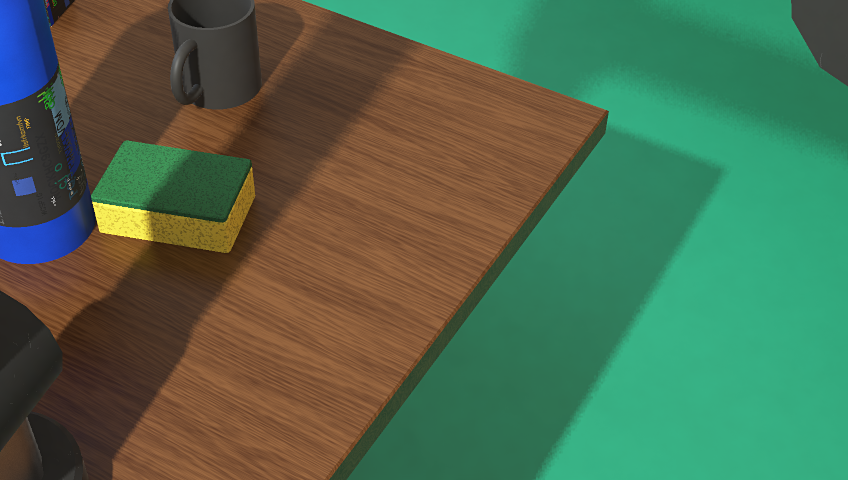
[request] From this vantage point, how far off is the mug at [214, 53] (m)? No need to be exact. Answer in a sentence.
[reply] The distance between the camera and the mug at [214, 53] comes out to 1.02 m.
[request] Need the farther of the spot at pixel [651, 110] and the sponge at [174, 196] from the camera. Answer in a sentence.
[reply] Comparing the spot at pixel [651, 110] with the sponge at [174, 196], the object at greater depth is the spot at pixel [651, 110].
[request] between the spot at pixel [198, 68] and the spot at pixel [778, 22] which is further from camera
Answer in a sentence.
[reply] Of the two, the spot at pixel [198, 68] and the spot at pixel [778, 22], the farther is the spot at pixel [778, 22].
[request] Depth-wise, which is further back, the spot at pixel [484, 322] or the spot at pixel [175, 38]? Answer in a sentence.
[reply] Measured from the camera, the farther of the spot at pixel [484, 322] and the spot at pixel [175, 38] is the spot at pixel [484, 322].
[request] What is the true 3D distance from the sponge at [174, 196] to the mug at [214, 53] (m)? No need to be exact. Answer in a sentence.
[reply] From the sponge at [174, 196] to the mug at [214, 53] it is 0.16 m.
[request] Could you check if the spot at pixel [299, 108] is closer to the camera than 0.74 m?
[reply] No
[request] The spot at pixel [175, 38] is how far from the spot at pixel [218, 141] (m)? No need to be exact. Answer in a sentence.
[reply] The spot at pixel [218, 141] and the spot at pixel [175, 38] are 0.10 m apart.
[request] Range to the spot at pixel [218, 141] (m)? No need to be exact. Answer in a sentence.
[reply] The distance from the camera to the spot at pixel [218, 141] is 1.03 m.
